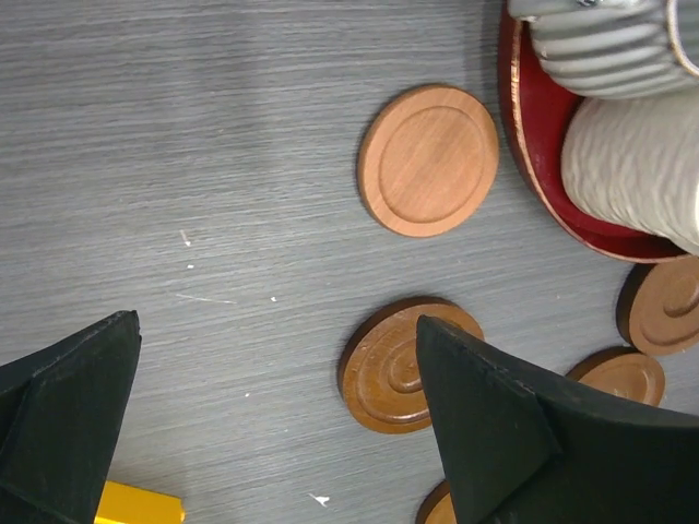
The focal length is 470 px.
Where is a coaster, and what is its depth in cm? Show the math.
Position in the image: (429, 147)
Endpoints: (393, 231), (462, 92)
Size in the image = sqrt((462 - 393)**2 + (231 - 92)**2) = 155 px
True size ~ 8.8 cm
Depth = focal length * true size / size in the image = 470 * 8.8 / 155 = 26.7 cm
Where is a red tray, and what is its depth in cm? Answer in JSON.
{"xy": [540, 104], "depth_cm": 28.2}
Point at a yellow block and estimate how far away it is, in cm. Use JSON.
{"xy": [131, 504], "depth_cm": 31.6}
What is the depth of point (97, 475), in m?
0.12
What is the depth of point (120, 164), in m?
0.25
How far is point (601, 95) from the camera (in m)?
0.24
